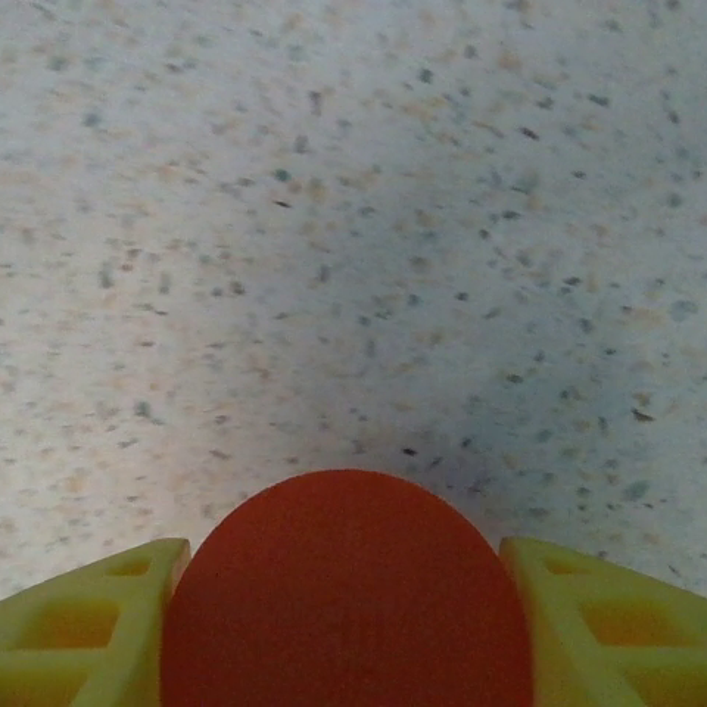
Is the separation between the round orange-red cap located at (346, 604) and the tool tip below 0.79 centimeters?
A. Yes
B. No
Answer:
B
